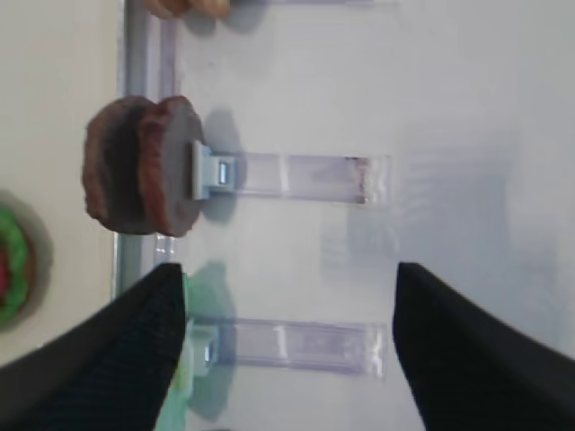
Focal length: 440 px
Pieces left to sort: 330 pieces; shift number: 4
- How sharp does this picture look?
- Rather soft and blurry
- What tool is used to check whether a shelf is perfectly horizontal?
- A spirit level
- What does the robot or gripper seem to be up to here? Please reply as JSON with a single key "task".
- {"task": "handling play-food-like pieces at a clear rack"}
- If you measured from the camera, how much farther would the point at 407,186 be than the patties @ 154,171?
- 8.1 cm.
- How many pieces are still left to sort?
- There are 330 pieces left to sort.
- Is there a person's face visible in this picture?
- No, there is no face in view.
